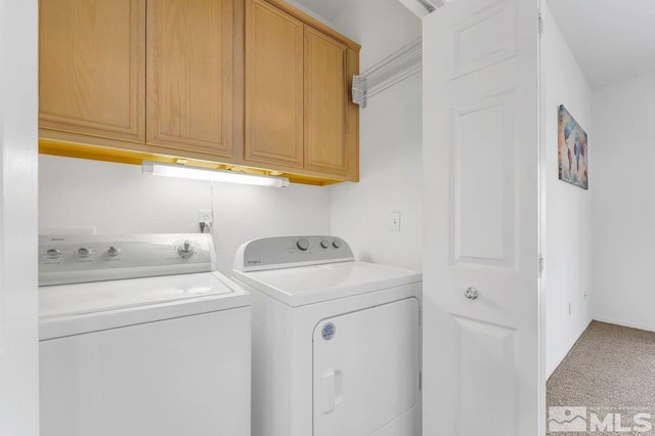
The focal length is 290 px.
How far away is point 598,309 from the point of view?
349 centimetres

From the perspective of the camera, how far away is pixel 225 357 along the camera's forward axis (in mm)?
990

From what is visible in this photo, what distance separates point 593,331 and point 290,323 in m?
3.81

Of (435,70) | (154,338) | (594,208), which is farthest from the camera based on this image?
(594,208)

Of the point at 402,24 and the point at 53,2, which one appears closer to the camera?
the point at 53,2

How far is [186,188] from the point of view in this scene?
1742mm

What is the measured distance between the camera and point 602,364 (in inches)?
95.9

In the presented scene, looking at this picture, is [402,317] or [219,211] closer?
[402,317]

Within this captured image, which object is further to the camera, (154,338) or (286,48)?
(286,48)

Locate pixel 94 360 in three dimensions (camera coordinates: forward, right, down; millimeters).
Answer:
(794, -640, 393)

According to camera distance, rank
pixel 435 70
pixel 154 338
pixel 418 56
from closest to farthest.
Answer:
1. pixel 154 338
2. pixel 435 70
3. pixel 418 56

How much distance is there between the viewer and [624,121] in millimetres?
3303

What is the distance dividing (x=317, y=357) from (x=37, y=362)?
2.63ft

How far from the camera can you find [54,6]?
1119 mm

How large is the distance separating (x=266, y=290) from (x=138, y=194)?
964mm

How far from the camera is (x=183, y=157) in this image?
1431mm

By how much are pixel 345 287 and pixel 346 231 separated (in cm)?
105

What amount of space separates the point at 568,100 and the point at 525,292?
2.70 m

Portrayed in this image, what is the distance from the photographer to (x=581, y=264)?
10.3 feet

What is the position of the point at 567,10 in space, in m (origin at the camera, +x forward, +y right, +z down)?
(2.26, 1.88, -1.62)

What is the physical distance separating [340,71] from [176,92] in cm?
115

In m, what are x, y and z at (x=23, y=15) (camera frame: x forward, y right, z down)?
(0.49, -0.52, -0.34)

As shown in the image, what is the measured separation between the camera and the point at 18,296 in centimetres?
49
